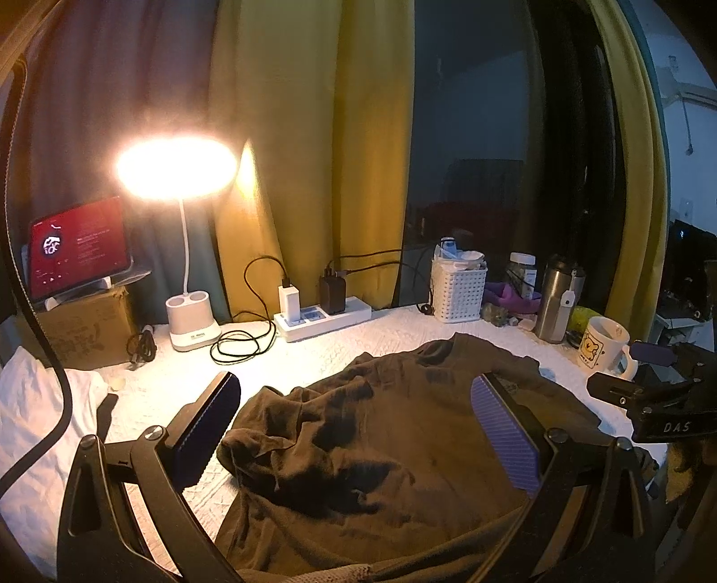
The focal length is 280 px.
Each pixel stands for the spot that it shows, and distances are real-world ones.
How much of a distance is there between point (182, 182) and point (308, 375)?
0.365 m

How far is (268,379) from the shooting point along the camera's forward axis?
0.386m

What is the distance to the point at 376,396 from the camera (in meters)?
0.352

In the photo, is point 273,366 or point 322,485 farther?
point 273,366

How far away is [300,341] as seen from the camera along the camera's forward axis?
19.06 inches

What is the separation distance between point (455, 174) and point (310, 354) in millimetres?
625

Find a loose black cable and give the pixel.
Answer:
(242,345)

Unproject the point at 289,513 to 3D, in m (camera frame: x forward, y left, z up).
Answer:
(0.190, 0.063, -0.202)

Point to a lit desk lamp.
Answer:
(186, 287)

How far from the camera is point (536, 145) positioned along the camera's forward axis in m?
0.811

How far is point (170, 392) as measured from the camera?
32.1cm

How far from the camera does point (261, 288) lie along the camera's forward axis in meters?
0.512

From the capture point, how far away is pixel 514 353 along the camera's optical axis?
438 mm

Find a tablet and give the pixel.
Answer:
[79,245]

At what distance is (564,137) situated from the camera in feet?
2.299

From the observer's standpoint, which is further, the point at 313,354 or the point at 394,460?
the point at 313,354

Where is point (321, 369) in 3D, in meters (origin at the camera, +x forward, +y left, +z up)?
(0.415, 0.055, -0.116)

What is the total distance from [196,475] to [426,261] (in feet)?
1.853

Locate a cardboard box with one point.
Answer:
[85,332]

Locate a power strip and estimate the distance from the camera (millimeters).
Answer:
(323, 314), 529 millimeters

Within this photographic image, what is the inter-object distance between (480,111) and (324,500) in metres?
1.022

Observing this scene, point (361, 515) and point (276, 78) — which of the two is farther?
point (276, 78)
